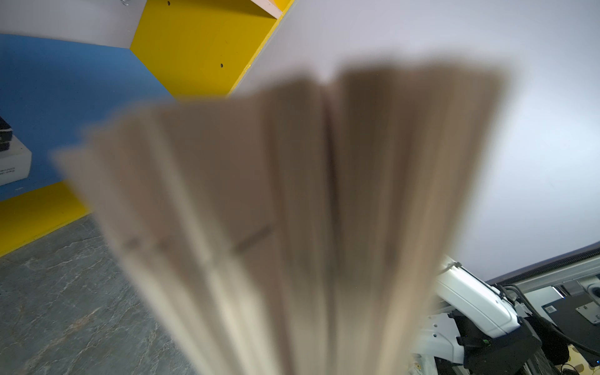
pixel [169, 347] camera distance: 337 millimetres
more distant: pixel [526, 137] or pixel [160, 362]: pixel [526, 137]
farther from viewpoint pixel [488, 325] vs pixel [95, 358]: pixel [488, 325]
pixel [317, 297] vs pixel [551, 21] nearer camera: pixel [317, 297]
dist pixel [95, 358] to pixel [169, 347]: 89 millimetres
